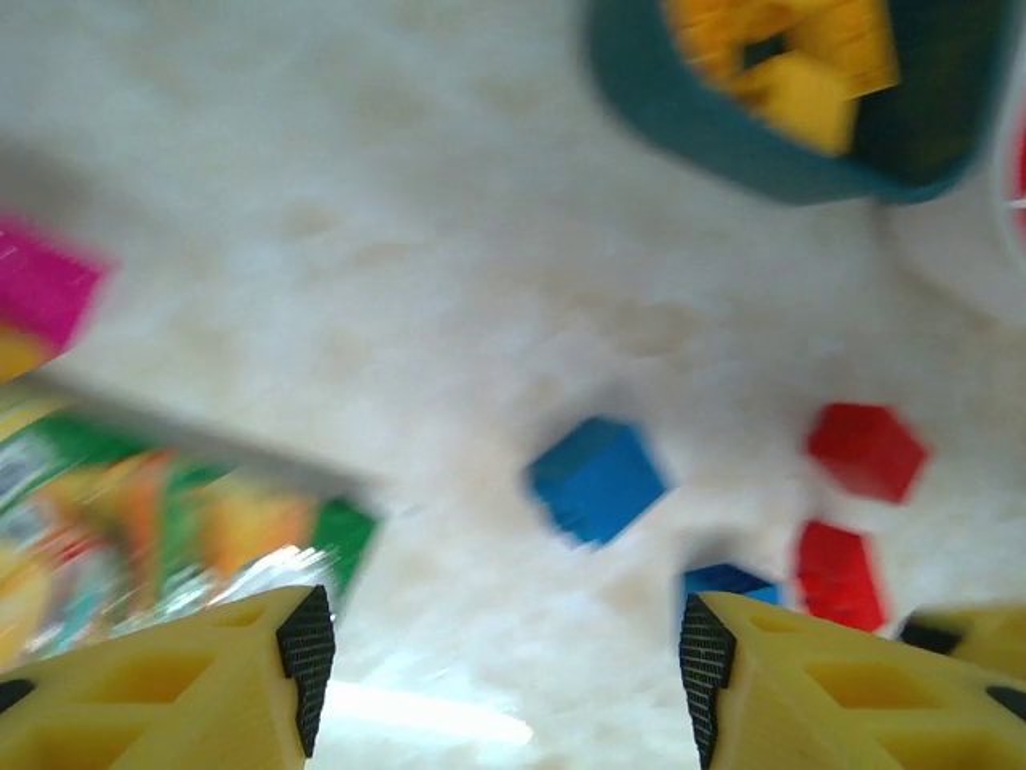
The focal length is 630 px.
the blue lego at (597, 480) measured width = 0.043 meters
the blue lego at (597, 480) ↔ the dark teal container at (920, 129) distance = 0.204 meters
